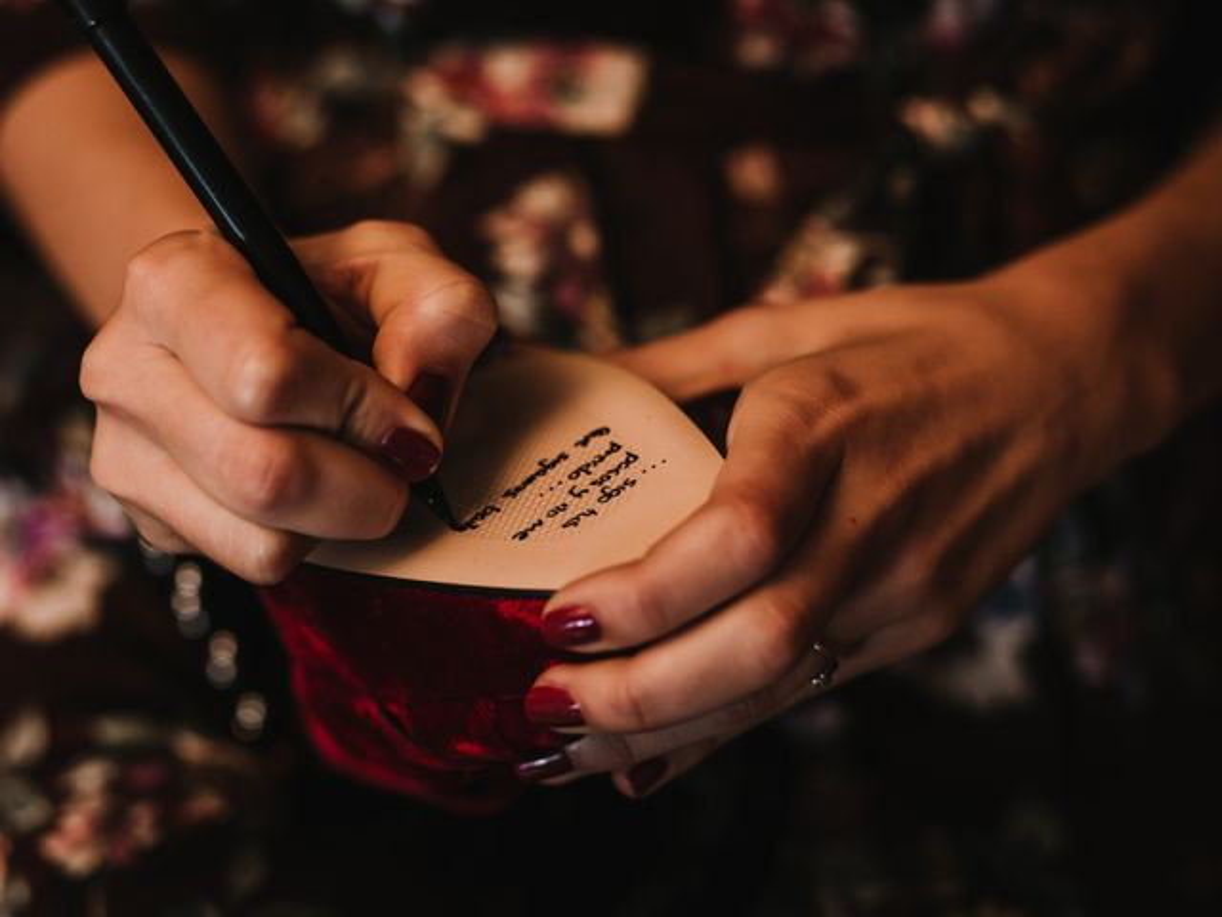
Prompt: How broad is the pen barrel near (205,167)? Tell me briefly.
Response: Best guess: 1.0 centimeters.

